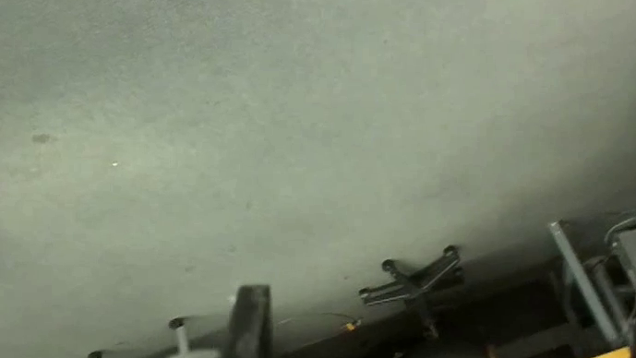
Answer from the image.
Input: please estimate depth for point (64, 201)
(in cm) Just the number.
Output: 251.2
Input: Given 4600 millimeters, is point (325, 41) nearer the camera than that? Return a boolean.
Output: true
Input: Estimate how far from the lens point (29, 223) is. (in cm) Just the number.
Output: 257.1
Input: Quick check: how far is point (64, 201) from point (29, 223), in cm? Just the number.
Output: 18.9
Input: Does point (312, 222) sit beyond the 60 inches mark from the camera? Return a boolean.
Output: true
